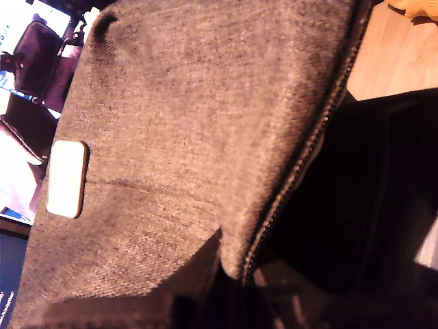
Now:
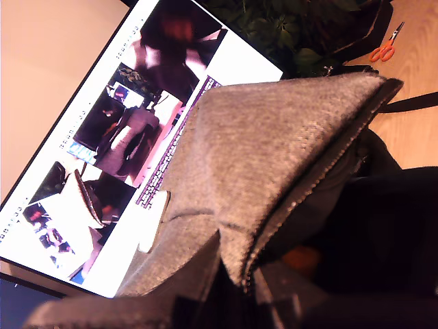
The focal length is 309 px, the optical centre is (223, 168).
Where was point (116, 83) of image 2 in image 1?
[36, 1]
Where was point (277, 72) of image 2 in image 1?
out of view
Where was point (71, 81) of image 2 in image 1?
out of view
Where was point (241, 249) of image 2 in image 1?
moved
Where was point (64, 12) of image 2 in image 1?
out of view
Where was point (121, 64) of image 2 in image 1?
out of view
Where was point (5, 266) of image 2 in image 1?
out of view
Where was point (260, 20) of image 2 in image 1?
out of view
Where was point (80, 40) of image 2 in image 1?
out of view
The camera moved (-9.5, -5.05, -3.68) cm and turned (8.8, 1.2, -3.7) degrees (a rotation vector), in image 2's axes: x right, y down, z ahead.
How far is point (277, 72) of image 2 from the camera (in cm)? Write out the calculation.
Match in image 1: out of view, so can't triangulate
Depth by eye ≈ 65.9 cm
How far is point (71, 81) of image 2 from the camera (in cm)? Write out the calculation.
Match in image 1: out of view, so can't triangulate
Depth by eye ≈ 56.5 cm
